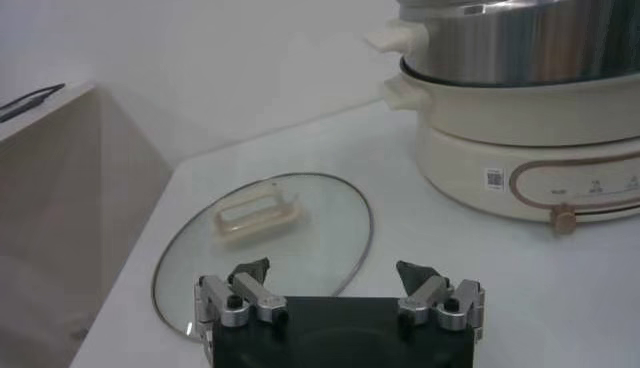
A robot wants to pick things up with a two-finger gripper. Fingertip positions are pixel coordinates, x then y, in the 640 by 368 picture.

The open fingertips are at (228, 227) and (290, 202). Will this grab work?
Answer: No

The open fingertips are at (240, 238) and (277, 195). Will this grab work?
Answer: Yes

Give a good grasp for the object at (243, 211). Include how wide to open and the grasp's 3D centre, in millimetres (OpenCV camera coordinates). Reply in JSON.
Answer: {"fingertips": [[258, 233], [288, 193]], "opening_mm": 76, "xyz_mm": [-58, 33, 403]}

